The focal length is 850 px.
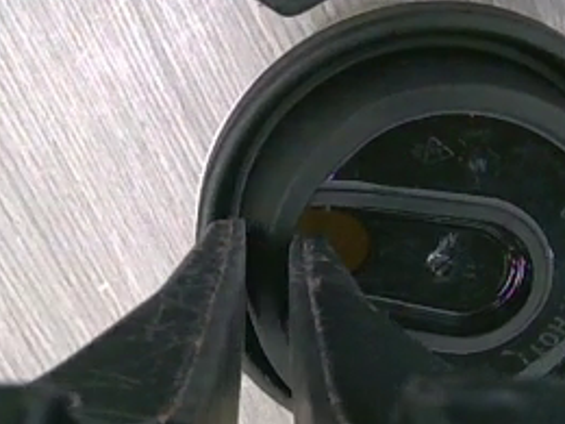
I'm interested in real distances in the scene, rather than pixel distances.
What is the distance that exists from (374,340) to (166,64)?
18.9 cm

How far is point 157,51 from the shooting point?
0.868 feet

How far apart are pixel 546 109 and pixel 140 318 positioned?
75 millimetres

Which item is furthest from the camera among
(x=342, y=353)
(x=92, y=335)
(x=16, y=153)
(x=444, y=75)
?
(x=92, y=335)

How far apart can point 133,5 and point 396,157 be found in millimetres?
144

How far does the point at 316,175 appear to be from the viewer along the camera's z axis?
0.459 ft

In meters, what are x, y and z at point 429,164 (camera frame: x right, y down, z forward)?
(0.025, -0.008, 0.143)

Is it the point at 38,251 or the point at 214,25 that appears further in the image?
the point at 38,251

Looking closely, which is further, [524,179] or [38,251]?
[38,251]

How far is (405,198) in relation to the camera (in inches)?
5.67

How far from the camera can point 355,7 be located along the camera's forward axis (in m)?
0.26

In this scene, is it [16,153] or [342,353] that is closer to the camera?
[342,353]

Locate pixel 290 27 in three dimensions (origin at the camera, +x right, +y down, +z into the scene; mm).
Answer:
(2, -57, 260)

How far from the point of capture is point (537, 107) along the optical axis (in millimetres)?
137

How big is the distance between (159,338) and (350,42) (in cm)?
7.2

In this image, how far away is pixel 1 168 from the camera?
28.2cm

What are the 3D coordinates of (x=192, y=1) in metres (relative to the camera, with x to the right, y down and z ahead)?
(-0.028, -0.065, 0.258)

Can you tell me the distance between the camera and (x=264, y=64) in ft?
0.87

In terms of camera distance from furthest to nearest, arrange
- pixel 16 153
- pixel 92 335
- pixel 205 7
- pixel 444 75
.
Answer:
pixel 92 335 → pixel 16 153 → pixel 205 7 → pixel 444 75

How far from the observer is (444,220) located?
0.15 metres

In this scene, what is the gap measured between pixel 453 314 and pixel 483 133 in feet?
0.11

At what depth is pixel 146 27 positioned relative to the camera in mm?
262
